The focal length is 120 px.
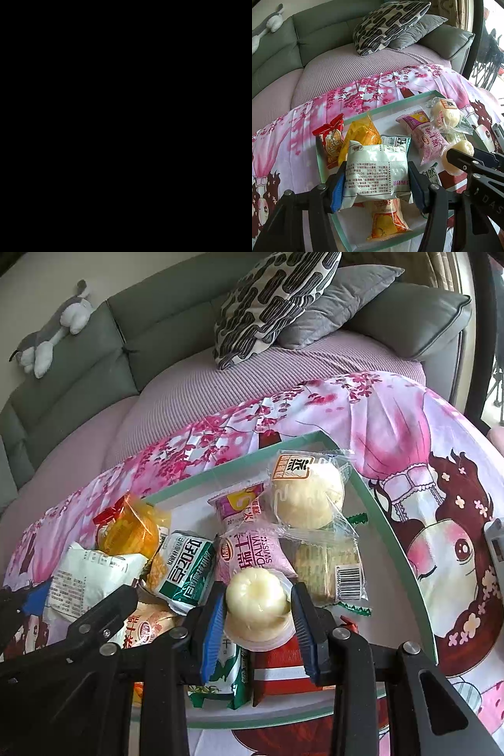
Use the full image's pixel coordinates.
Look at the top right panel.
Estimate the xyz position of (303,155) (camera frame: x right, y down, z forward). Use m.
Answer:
(-0.166, 0.064, 0.222)

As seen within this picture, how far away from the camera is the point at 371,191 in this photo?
0.278 feet

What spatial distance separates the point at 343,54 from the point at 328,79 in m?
0.225

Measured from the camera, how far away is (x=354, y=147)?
0.104 metres

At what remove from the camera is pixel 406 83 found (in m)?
0.329

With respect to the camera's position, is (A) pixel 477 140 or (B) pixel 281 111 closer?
(A) pixel 477 140

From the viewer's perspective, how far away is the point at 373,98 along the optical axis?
0.297 meters

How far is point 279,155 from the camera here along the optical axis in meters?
0.227

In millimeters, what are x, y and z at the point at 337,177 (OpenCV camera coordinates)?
(-33, 41, 85)

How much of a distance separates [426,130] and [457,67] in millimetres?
647

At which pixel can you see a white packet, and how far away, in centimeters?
[377,172], 9.3 centimeters

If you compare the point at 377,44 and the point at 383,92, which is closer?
the point at 383,92

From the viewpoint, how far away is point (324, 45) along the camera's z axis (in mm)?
644

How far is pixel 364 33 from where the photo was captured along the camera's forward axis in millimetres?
425

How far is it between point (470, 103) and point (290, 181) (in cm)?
49.2

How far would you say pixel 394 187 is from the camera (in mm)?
91

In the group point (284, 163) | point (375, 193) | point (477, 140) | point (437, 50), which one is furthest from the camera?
point (437, 50)

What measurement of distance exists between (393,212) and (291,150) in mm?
262
